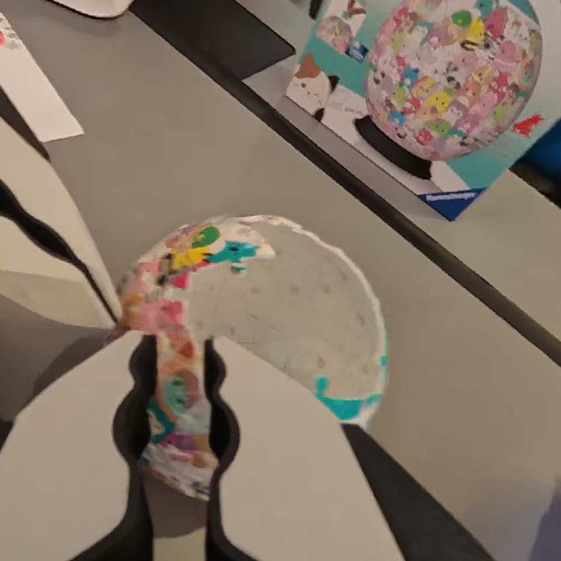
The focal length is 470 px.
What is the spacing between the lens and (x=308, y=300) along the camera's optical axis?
179mm

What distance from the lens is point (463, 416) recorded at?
34.3cm

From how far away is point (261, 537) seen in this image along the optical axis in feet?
0.214

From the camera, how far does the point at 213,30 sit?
1.669ft

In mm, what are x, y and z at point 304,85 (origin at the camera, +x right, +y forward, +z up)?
(12, 475, 163)

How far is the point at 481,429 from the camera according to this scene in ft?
1.124

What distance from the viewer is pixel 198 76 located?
45.9 cm

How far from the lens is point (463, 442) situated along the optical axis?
0.330 meters

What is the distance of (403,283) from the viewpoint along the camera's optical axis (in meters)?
0.399

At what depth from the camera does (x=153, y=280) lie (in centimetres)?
17.0
